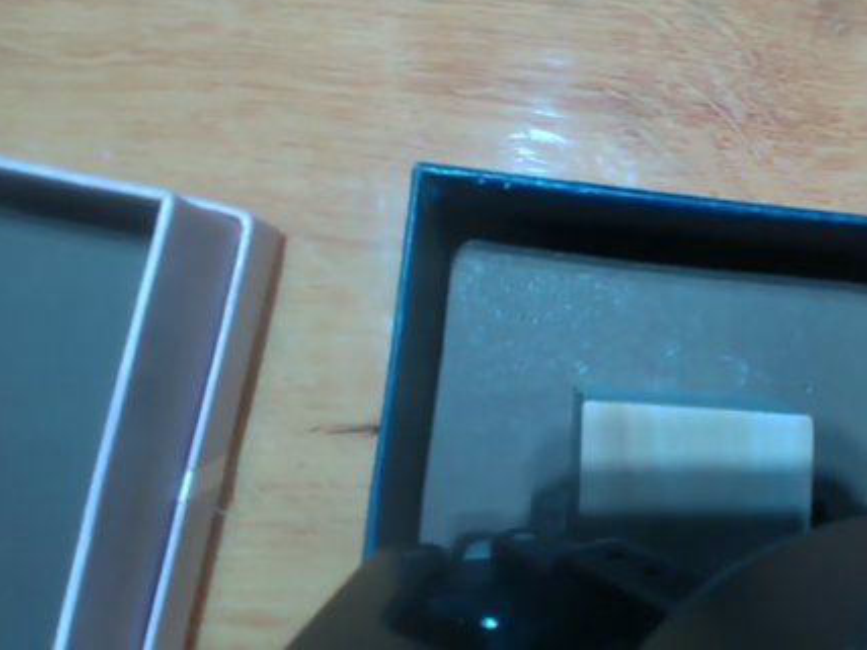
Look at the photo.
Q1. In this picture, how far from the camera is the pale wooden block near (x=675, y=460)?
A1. The pale wooden block near (x=675, y=460) has a depth from the camera of 22.4 cm.

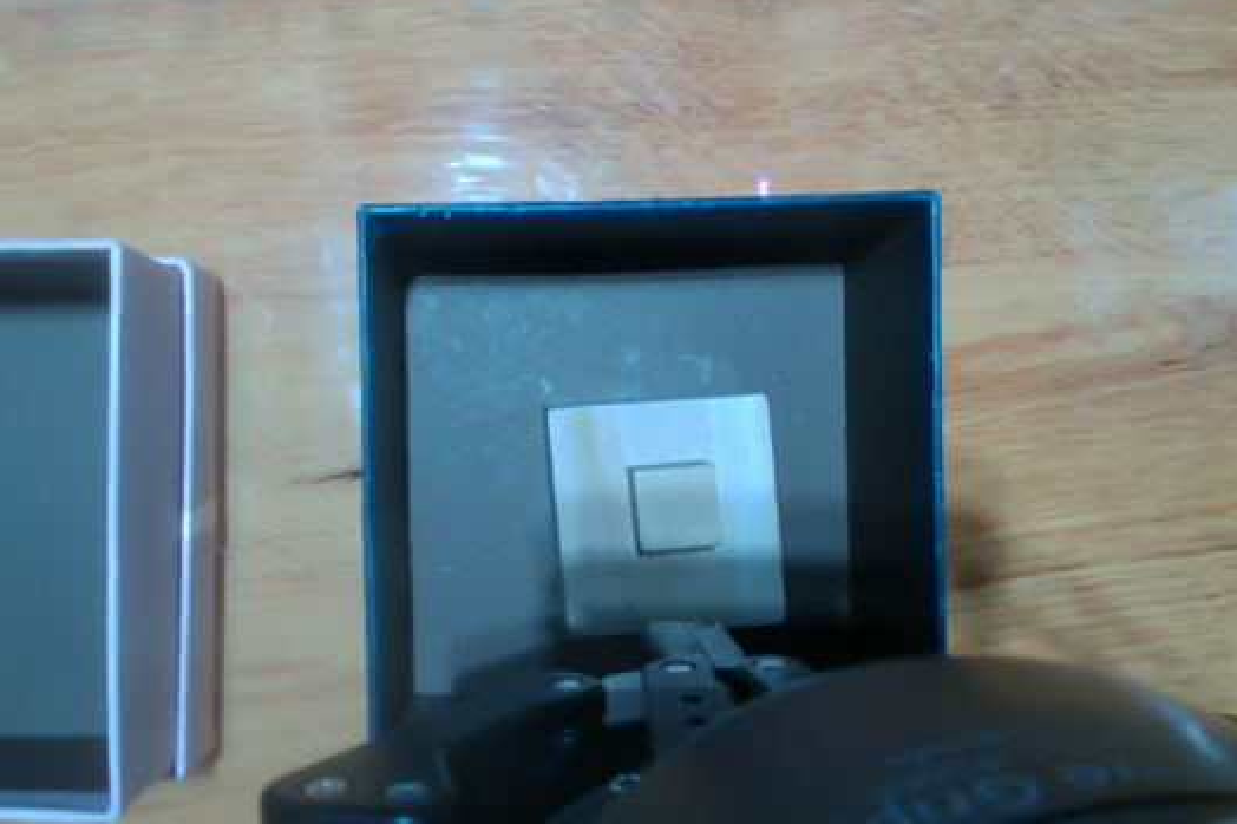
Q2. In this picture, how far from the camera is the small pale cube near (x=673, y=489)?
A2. The small pale cube near (x=673, y=489) has a depth from the camera of 27.4 cm.

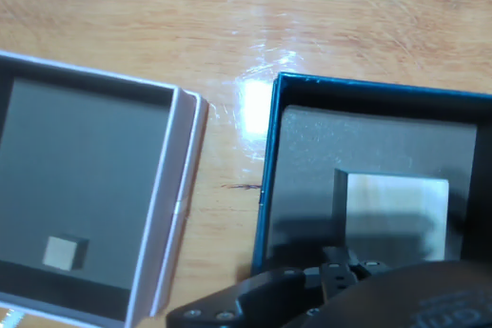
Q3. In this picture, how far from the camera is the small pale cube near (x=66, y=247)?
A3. The small pale cube near (x=66, y=247) has a depth from the camera of 29.5 cm.

